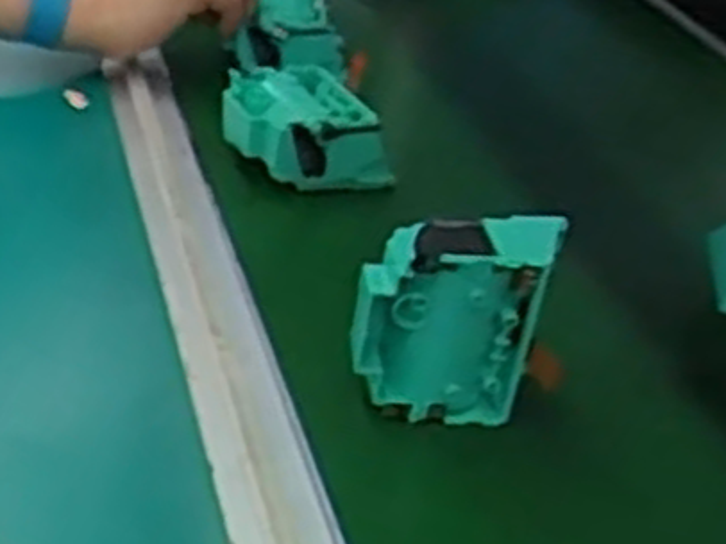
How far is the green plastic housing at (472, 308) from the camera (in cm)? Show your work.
Endpoints: (372, 403), (566, 219)
Actual span ≈ 10.4 cm
Span in the image = √((566 - 372)² + (403 - 219)²) = 267 px
Focal length ≈ 1260 px
Distance from the camera = focal length × actual span / span in the image = 1260 × 10.4 / 267 = 49.1 cm
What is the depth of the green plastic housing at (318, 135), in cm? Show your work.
Endpoints: (222, 128), (380, 128)
Actual span ≈ 8.4 cm
Span in the image = 380 - 222 = 158 px
Distance from the camera = focal length × actual span / span in the image = 1260 × 8.4 / 158 = 67.0 cm
